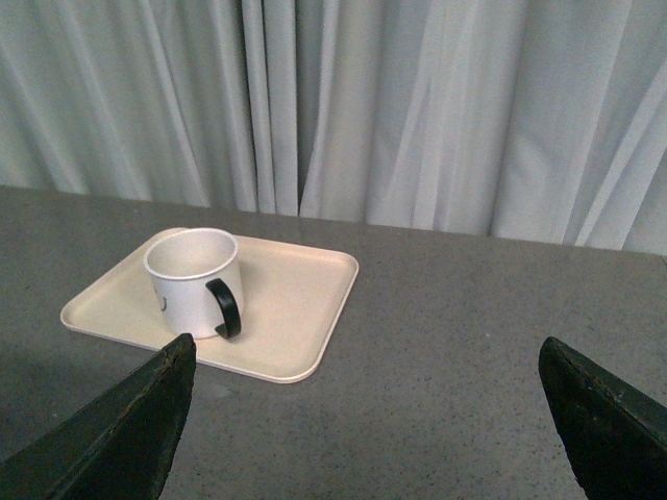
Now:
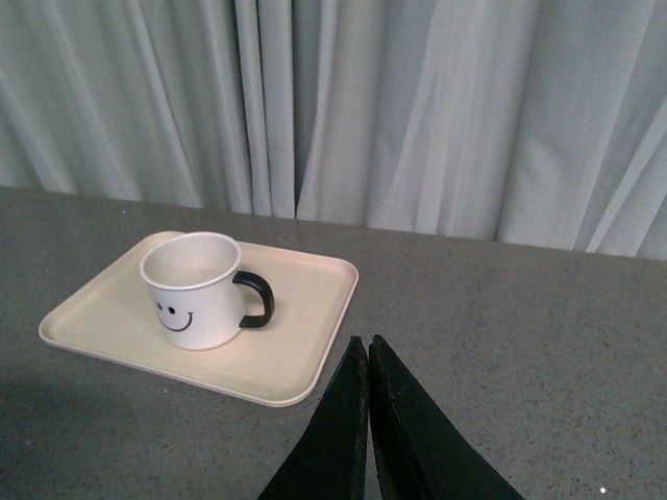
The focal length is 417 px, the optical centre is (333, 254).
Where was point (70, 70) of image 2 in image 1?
[86, 76]
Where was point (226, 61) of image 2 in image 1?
[234, 67]
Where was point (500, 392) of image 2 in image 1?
[491, 370]
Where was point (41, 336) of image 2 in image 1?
[62, 322]
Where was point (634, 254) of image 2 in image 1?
[619, 247]
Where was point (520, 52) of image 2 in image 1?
[508, 57]
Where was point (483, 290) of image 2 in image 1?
[476, 280]
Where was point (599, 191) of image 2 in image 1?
[585, 187]
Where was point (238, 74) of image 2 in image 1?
[244, 79]
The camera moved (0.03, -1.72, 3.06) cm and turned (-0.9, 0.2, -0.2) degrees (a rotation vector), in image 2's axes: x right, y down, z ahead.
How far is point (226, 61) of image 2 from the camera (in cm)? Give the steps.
Same point in image 1: (234, 67)
Lens distortion: small
With the camera's turn undone = (234, 67) rotated by (0.9, -0.2, 0.2) degrees = (232, 59)
Parallax in x = 232 - 226 = 6 px, too small to triangulate
Depth by eye ≈ 52.6 cm
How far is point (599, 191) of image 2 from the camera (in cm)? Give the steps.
Same point in image 1: (585, 187)
Lens distortion: small
With the camera's turn undone = (585, 187) rotated by (0.9, -0.2, 0.2) degrees = (584, 181)
Parallax in x = 584 - 599 = -15 px
Pixels from centre = 584 - 333 = 251 px
Depth = (focal length · move right - pixels from centre · move ahead) / parallax = (417 · 0.03 - 251 · 3.06) / (-15) = (12.51 - 768.06) / (-15) = -755.55 / (-15) = 50.4 cm
